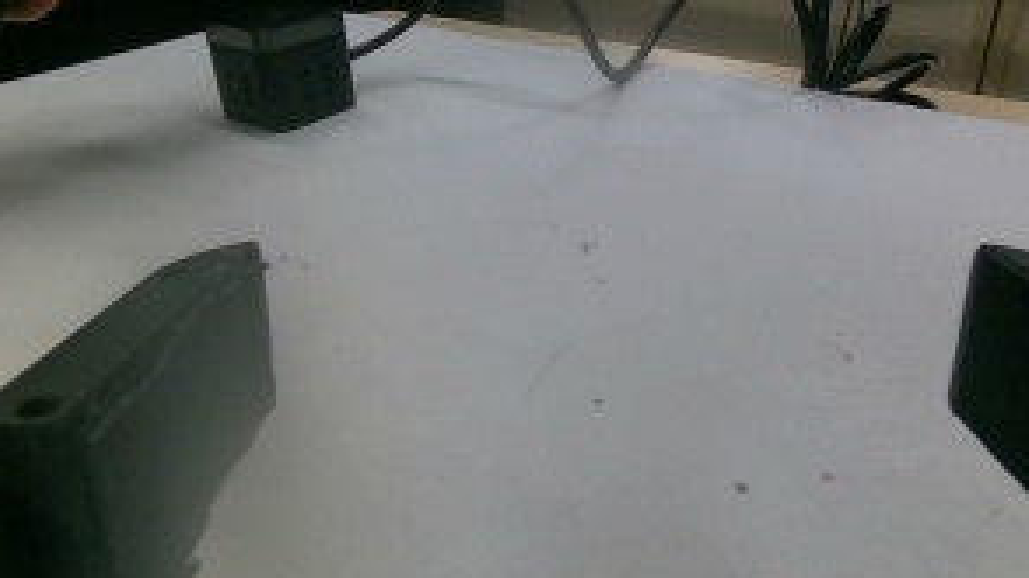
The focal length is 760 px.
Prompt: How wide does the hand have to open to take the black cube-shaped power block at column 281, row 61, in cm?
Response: 7.3 cm.

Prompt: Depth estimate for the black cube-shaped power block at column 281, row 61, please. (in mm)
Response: 399 mm.

